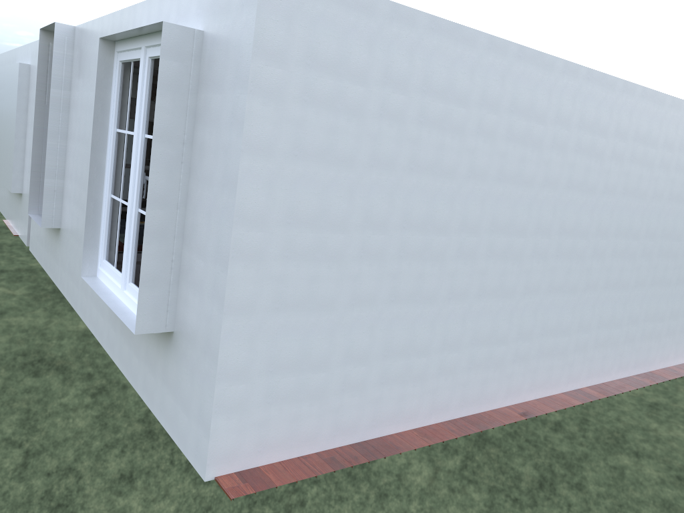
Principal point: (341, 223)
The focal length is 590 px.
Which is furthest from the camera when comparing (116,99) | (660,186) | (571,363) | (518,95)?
(660,186)

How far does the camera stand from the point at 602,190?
549 cm

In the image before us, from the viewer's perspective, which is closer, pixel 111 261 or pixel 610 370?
pixel 111 261

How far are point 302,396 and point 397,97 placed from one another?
2.05 metres

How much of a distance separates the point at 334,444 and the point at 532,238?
2349 millimetres

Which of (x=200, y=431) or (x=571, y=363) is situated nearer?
(x=200, y=431)

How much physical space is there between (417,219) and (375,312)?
715mm

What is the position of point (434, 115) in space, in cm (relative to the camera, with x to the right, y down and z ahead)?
(64, -75, 409)

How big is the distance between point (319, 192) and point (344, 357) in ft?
3.84

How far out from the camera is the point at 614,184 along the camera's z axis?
560cm

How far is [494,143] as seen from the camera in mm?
4501

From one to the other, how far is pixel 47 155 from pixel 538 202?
5342 mm

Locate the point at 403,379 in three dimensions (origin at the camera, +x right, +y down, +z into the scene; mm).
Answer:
(453, 1158, 4382)

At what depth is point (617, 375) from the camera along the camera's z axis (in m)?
6.32

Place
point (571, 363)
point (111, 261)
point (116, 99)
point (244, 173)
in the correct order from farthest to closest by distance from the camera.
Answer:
1. point (571, 363)
2. point (111, 261)
3. point (116, 99)
4. point (244, 173)

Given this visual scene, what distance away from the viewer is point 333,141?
363 cm

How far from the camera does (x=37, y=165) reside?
24.8 ft

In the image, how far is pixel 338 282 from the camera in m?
3.86

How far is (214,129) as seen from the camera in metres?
3.58

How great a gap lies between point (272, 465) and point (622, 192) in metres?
4.12

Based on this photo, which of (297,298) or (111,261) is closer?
(297,298)

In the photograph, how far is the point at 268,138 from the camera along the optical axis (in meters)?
3.37

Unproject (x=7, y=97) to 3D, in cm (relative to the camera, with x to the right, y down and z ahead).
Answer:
(-555, -208, 982)
